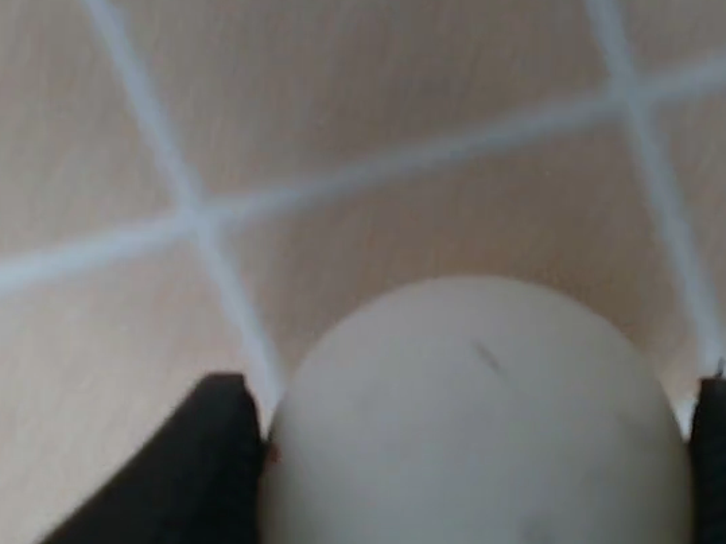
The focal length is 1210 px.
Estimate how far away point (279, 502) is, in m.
0.103
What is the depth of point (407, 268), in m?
0.127
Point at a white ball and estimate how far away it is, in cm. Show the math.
Pixel: (476, 500)
Edge pixels: (271, 457), (686, 457)
Span in the image = 686 - 271 = 415 px
Physical span ≈ 3.5 cm
Distance = focal length * physical span / span in the image = 1210 * 3.5 / 415 = 10.2 cm
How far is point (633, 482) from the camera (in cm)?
9.8
